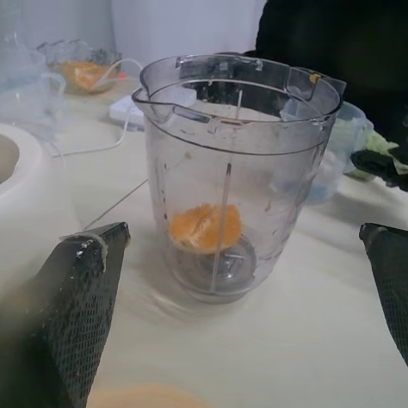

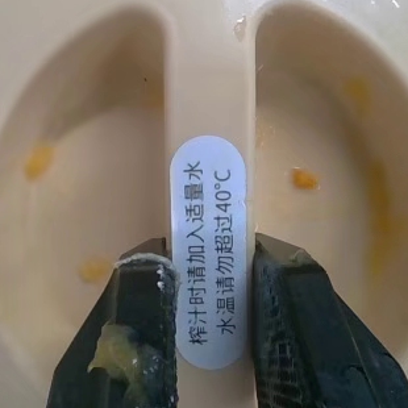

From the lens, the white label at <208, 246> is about 92 mm away.
